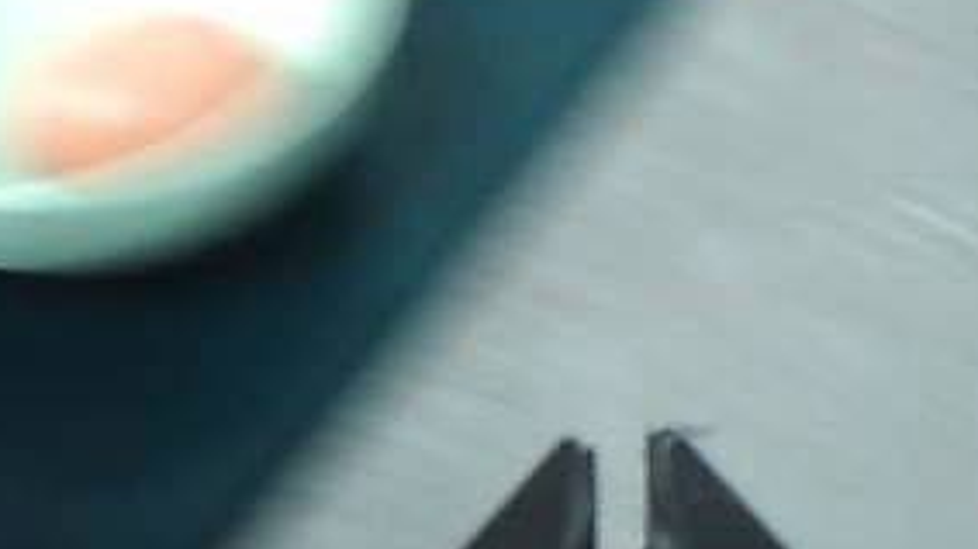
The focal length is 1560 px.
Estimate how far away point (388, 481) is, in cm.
33.7
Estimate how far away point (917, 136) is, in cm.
41.8
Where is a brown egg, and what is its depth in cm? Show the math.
Position in the image: (122, 84)
Edge pixels: (6, 128), (248, 43)
Span in the image = sqrt((248 - 6)**2 + (128 - 43)**2) = 256 px
Physical span ~ 6.1 cm
Distance from the camera = focal length * physical span / span in the image = 1560 * 6.1 / 256 = 37.2 cm
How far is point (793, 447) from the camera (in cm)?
35.1
